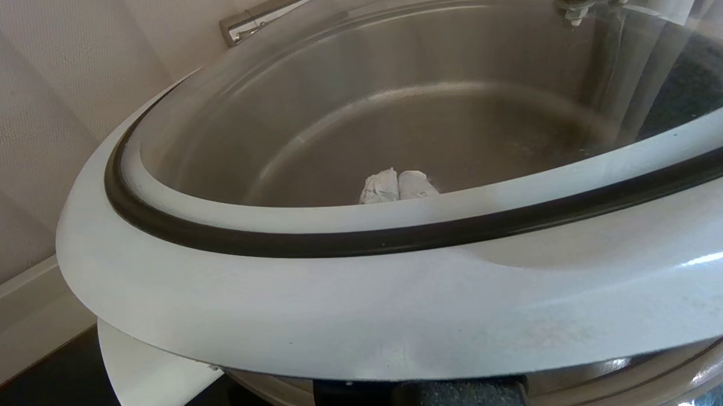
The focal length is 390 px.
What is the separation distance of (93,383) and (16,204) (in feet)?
0.516

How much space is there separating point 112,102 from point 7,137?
7.3 centimetres

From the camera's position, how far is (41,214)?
322 mm

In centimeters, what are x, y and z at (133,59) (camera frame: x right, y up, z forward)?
(-18.0, 11.4, 31.3)

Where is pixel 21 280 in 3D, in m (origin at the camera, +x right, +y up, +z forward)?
(-0.280, -0.064, 0.323)

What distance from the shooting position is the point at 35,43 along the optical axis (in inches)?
10.84

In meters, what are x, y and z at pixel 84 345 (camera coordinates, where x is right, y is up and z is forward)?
(-0.209, -0.107, 0.294)

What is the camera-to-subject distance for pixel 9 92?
27.8 centimetres

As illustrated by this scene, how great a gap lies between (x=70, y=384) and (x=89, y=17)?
0.856 ft

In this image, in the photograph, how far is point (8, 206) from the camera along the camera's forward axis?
12.07 inches

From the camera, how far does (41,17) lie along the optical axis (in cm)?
27.1

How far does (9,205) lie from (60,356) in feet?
0.408

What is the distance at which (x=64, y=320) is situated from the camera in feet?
1.024

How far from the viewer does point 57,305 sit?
1.040 feet

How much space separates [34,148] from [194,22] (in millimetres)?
156

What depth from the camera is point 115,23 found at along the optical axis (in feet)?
0.972

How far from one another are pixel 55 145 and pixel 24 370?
173mm

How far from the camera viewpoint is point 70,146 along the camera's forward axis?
12.35 inches
